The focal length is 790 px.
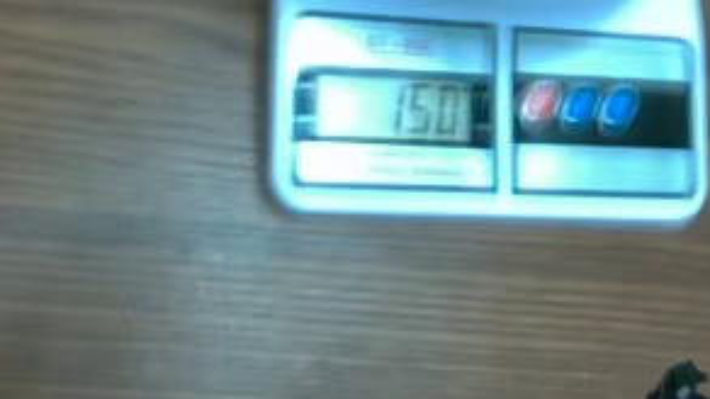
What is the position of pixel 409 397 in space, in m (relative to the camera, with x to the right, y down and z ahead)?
(0.016, 0.063, 0.259)

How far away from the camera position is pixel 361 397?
0.254m

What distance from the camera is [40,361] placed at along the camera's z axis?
0.229 m

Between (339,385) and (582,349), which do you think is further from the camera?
(582,349)

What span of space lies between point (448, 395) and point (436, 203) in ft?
0.203

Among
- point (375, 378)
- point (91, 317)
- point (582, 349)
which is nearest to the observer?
point (91, 317)

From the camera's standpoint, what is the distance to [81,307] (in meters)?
0.235

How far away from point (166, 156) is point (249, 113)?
31 millimetres

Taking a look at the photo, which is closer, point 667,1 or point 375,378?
point 375,378

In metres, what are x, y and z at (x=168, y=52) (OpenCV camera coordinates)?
(-0.062, -0.049, 0.255)

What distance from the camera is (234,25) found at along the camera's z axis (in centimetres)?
26.3

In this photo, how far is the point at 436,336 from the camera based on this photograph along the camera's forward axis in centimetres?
26.5

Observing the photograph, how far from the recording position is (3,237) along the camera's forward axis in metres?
0.232

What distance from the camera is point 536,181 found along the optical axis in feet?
0.874

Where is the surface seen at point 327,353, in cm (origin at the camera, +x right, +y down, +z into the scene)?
(-1.0, 4.8, 25.4)

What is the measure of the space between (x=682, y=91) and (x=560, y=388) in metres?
0.110

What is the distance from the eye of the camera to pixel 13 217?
23.3cm

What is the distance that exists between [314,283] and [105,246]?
6.7cm

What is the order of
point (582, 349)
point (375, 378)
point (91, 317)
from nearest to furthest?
point (91, 317)
point (375, 378)
point (582, 349)

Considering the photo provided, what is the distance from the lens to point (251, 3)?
26.6cm

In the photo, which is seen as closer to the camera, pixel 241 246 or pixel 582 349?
pixel 241 246

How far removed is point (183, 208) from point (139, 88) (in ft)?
0.137

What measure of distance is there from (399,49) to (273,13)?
0.139 ft
